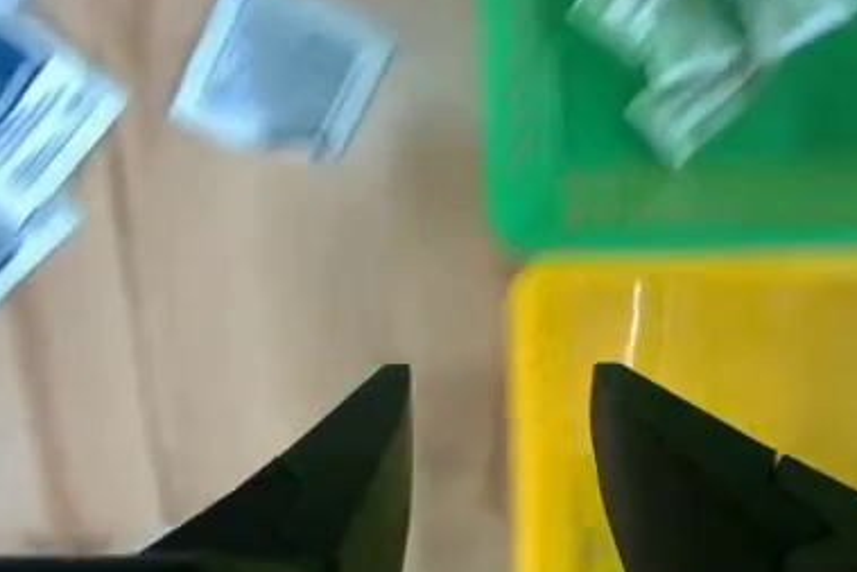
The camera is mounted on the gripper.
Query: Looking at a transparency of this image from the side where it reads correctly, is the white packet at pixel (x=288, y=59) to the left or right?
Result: Left.
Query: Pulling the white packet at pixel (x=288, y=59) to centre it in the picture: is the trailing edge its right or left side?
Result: Left.
